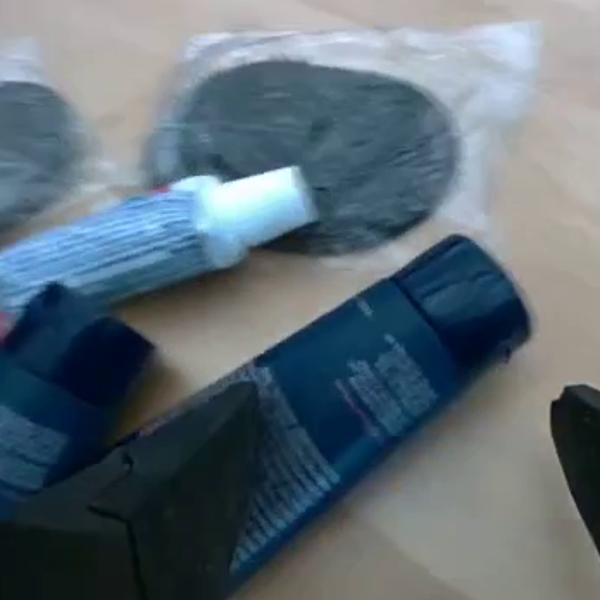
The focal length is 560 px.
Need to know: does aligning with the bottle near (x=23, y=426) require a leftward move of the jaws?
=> Yes.
